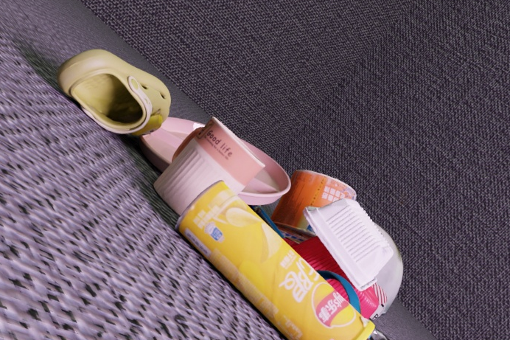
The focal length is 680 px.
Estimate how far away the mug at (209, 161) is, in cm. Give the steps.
Endpoints: (171, 208), (240, 139)
Real size ≈ 11.4 cm
Size in the image = √((240 − 171)² + (208 − 139)²) = 98 px
Distance from the camera = focal length × real size ÷ size in the image = 680 × 11.4 ÷ 98 = 79.1 cm
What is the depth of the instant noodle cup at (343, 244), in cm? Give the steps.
Endpoints: (307, 206), (367, 286)
Real size ≈ 14.3 cm
Size in the image = √((367 − 307)² + (286 − 206)²) = 100 px
Distance from the camera = focal length × real size ÷ size in the image = 680 × 14.3 ÷ 100 = 97.2 cm
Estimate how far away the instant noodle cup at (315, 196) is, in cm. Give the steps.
Endpoints: (329, 176), (297, 236)
Real size ≈ 12.1 cm
Size in the image = √((329 − 297)² + (236 − 176)²) = 68 px
Distance from the camera = focal length × real size ÷ size in the image = 680 × 12.1 ÷ 68 = 121.0 cm
